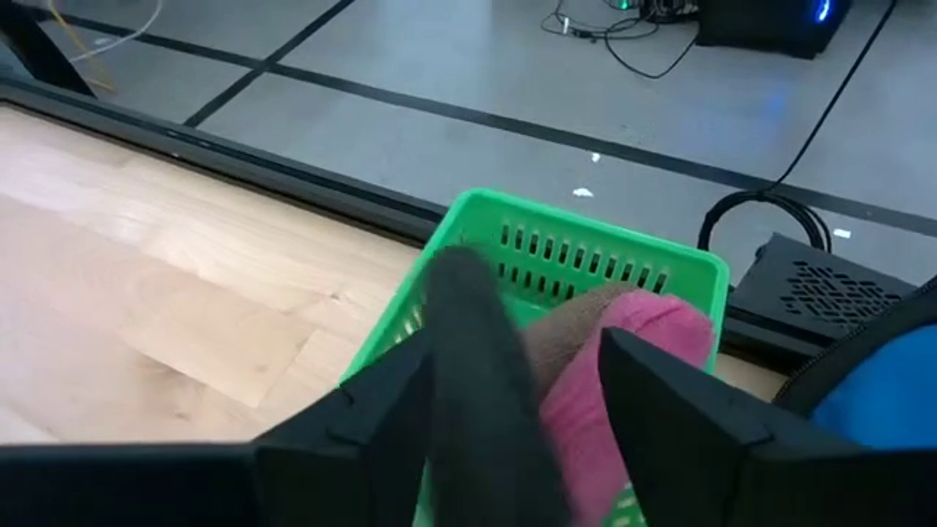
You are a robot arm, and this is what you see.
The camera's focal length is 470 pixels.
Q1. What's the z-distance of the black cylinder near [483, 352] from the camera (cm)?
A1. ~13 centimeters

